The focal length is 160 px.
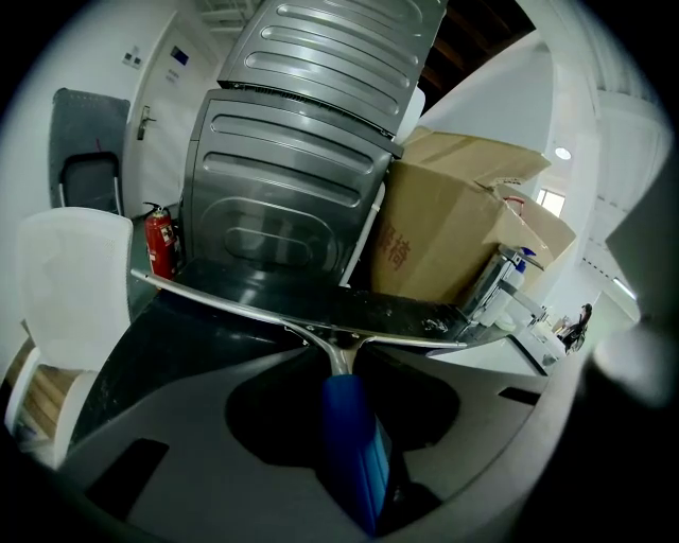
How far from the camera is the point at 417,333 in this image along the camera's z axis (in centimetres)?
18.8

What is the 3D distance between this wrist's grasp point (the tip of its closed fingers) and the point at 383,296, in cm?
13.7

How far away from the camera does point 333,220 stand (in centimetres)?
43.7

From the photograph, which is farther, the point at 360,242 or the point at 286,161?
the point at 360,242

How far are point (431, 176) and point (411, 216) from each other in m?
0.113

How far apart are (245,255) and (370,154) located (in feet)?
1.469

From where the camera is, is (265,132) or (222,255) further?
(222,255)

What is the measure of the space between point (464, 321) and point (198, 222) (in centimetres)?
69.7

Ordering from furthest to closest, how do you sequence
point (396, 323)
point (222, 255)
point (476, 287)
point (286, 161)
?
point (222, 255) > point (286, 161) > point (476, 287) > point (396, 323)

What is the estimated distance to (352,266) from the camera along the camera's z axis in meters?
0.536

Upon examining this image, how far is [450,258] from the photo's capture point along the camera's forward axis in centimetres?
30.0

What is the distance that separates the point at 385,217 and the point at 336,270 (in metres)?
0.237

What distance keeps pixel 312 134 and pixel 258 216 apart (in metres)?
0.249

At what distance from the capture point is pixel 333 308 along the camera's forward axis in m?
0.173

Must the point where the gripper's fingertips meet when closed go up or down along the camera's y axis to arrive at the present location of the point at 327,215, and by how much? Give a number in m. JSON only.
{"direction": "up", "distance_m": 0.203}

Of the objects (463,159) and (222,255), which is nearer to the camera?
(463,159)

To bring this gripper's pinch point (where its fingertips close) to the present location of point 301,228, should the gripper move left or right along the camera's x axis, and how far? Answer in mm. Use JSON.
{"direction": "left", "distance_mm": 113}

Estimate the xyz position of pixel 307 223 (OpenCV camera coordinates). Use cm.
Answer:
(-8.9, -12.9, 42.6)

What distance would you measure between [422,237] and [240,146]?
1.602 ft

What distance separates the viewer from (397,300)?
0.801 ft

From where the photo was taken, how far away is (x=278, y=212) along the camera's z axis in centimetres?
39.5

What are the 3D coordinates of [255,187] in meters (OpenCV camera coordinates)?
(-0.211, -0.208, 0.348)

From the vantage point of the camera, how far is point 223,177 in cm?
31.5

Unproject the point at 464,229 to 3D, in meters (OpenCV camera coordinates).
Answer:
(0.247, -0.080, 0.266)

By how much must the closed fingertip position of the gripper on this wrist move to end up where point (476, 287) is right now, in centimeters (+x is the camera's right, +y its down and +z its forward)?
(28.1, -1.5, 16.6)

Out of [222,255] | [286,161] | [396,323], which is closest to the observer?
[396,323]

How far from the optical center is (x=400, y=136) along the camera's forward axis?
1.230 feet
